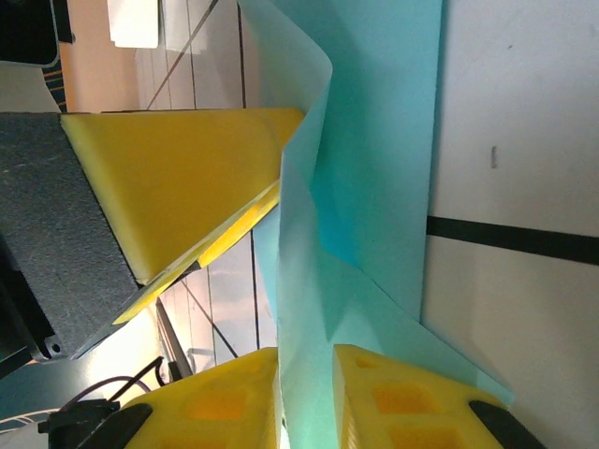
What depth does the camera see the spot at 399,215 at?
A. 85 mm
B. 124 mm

A

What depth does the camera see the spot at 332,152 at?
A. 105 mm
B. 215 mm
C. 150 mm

A

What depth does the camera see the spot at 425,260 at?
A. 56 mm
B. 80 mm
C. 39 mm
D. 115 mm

B

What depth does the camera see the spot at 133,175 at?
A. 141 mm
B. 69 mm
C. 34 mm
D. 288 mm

B

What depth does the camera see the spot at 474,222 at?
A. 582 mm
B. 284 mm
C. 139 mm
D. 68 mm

D

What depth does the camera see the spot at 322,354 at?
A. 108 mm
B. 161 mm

A

